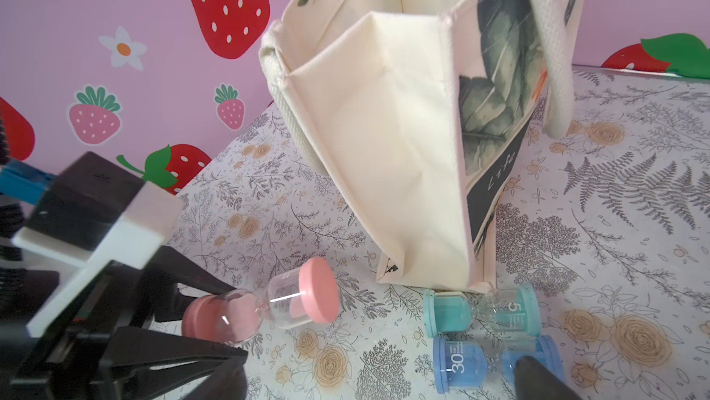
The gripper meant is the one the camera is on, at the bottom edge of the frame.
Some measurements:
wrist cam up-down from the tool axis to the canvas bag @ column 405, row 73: Up 9 cm
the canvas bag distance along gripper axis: 11 cm
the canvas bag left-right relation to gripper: Right
